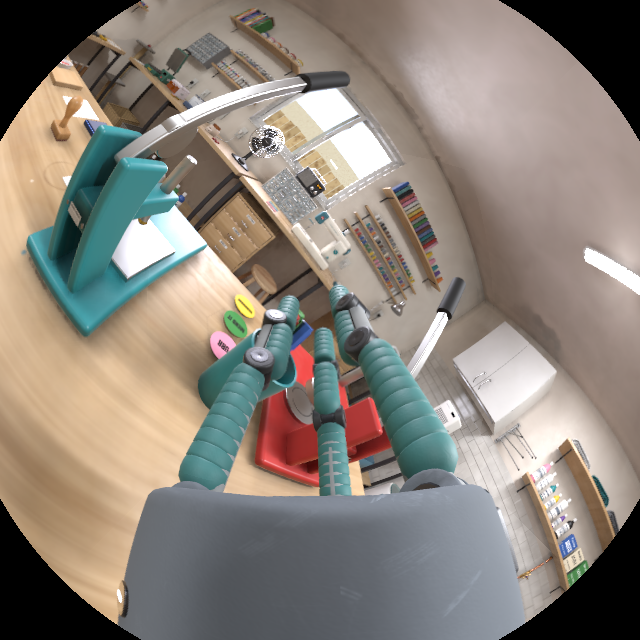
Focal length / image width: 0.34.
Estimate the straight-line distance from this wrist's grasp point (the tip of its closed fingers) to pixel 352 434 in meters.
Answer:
0.14

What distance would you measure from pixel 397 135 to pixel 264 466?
2400mm

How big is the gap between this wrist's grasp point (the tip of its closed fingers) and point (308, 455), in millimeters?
171

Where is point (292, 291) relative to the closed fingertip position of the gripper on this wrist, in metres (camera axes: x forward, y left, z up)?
(2.075, 0.280, 0.292)

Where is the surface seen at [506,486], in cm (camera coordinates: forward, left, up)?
(93.1, -148.2, -132.3)

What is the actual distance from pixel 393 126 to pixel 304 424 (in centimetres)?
235.6

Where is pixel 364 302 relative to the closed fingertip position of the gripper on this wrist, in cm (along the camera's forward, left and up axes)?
(218.8, -48.4, 18.9)

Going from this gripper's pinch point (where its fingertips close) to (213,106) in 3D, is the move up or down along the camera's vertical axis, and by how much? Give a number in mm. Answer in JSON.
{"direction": "up", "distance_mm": 166}

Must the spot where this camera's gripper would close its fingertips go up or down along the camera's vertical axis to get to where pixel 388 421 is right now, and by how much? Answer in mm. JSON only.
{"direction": "down", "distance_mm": 29}

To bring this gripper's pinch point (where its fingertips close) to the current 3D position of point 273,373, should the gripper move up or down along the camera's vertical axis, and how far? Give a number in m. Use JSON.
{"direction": "down", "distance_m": 0.026}

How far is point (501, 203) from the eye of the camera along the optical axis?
1.16 metres

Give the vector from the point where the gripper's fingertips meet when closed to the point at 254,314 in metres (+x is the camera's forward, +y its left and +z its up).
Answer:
(0.253, 0.126, 0.010)

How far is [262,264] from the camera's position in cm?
207.3

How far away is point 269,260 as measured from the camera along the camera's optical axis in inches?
81.02

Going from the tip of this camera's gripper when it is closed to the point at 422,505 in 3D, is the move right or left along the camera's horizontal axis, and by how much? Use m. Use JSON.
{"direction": "right", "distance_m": 0.016}

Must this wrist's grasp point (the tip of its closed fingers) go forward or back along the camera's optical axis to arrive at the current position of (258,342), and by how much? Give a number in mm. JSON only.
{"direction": "back", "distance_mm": 54}

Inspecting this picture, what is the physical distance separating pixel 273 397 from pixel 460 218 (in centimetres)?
255.3

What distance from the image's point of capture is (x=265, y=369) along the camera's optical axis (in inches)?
3.71

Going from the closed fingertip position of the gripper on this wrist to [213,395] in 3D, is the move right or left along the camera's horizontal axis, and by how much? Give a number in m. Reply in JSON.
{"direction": "left", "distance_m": 0.112}

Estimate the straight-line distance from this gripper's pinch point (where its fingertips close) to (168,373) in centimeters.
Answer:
17.3
